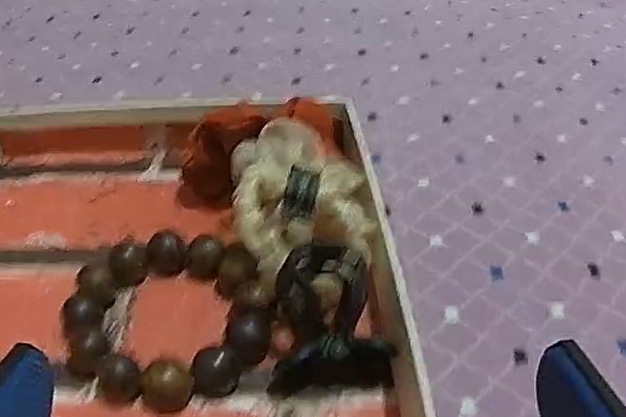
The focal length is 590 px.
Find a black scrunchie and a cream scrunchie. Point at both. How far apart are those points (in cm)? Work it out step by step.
Black scrunchie: pixel (334, 358), depth ≈ 21.2 cm
Cream scrunchie: pixel (259, 164), depth ≈ 27.4 cm
Difference in the image plane ≈ 7.9 cm
Depth difference = 27.4 − 21.2 = 6.2 cm
Straight-line distance = √(difference in the image plane² + depth difference²) = √(7.9² + 6.2²) = 10.0 cm
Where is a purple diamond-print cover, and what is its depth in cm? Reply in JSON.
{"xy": [621, 159], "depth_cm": 35.5}
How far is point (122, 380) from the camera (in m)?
0.211
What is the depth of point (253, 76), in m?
0.455
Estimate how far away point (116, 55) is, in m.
0.495
